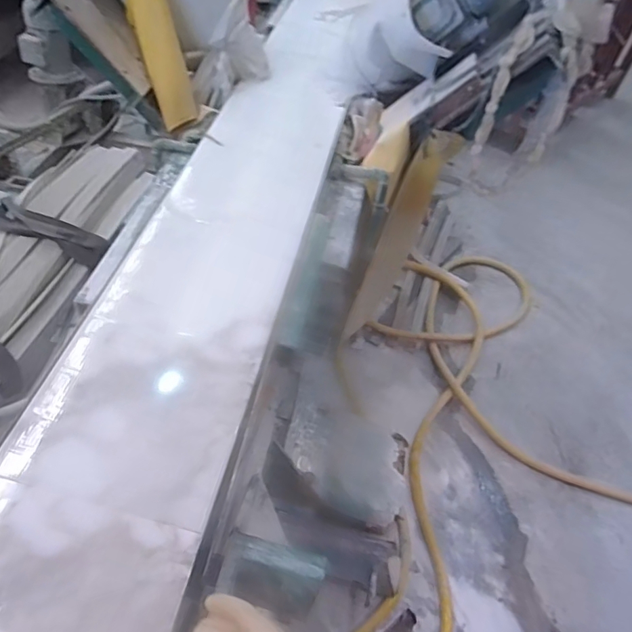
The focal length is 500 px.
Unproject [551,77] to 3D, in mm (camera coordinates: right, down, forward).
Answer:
(495, -498, 1257)

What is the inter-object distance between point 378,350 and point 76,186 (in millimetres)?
1128

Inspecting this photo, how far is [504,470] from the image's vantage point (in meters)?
1.58

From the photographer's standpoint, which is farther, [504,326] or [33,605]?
[504,326]

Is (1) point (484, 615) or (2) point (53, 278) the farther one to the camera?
(1) point (484, 615)

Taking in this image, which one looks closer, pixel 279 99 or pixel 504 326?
pixel 279 99

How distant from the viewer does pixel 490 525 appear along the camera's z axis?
144.8 centimetres

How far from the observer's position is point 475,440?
1647 mm

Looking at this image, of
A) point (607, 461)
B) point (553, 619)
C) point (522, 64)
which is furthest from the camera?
point (607, 461)

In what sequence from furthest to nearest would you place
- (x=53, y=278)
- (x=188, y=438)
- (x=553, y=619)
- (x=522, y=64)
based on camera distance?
(x=553, y=619)
(x=522, y=64)
(x=53, y=278)
(x=188, y=438)

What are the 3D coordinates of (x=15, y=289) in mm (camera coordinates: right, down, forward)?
(-645, -54, 1025)

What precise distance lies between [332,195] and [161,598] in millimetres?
961

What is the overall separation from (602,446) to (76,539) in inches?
65.65

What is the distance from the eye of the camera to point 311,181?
45.47 inches

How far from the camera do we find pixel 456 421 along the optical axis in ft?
5.55

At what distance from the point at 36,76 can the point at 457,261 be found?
185.2cm

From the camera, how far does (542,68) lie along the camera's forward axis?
1.19m

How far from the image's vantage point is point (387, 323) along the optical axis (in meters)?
1.95

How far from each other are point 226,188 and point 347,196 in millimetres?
299

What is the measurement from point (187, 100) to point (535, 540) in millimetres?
1562

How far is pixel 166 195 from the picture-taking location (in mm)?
1083

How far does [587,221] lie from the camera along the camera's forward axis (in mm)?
2419

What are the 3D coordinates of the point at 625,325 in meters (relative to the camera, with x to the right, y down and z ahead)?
(1.190, 0.064, 2.150)
